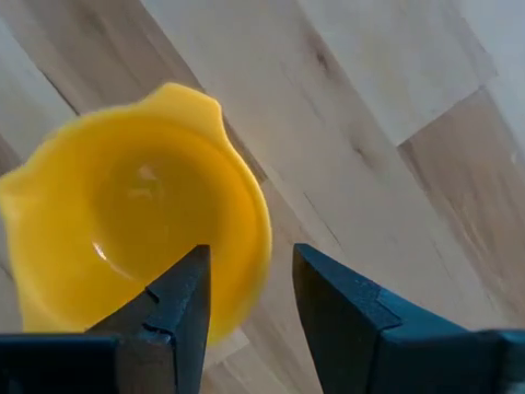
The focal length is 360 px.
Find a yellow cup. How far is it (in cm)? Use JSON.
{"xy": [133, 189], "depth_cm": 13.0}
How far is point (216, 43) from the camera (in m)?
0.127
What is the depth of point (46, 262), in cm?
10.8
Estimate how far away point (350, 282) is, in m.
0.078
